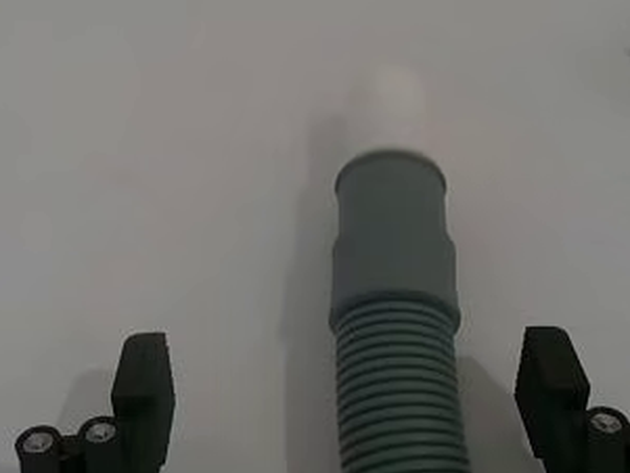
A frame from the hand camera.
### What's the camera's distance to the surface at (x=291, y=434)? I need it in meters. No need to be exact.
0.17 meters.

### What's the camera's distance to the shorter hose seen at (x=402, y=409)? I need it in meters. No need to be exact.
0.14 meters.

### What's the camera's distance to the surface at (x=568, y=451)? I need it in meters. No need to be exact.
0.14 meters.

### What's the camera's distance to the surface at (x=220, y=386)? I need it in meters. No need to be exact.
0.17 meters.

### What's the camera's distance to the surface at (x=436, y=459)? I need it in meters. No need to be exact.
0.14 meters.

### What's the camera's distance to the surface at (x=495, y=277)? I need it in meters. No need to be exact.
0.18 meters.

